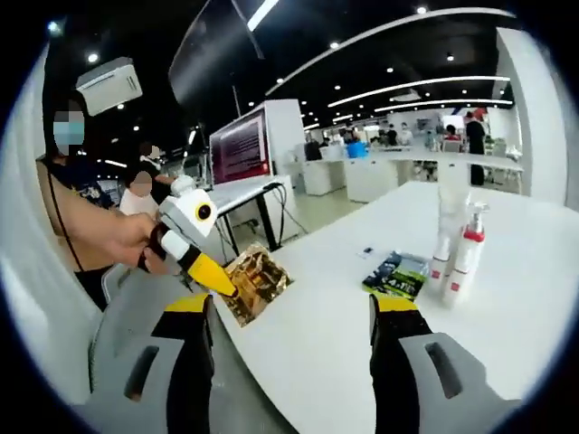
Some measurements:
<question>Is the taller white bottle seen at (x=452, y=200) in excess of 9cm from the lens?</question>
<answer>Yep.</answer>
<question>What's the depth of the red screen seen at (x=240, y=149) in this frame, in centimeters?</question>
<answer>Close to 61.7cm.</answer>
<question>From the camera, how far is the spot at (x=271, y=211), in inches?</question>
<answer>Maybe 84.8in.</answer>
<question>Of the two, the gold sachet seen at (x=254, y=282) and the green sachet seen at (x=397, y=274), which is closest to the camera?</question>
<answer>The gold sachet, by the look of it.</answer>
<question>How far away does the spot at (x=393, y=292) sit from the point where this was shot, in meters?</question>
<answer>Looks like 0.291m.</answer>
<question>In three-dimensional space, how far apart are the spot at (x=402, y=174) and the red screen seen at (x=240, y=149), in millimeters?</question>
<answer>The distance is about 2961mm.</answer>
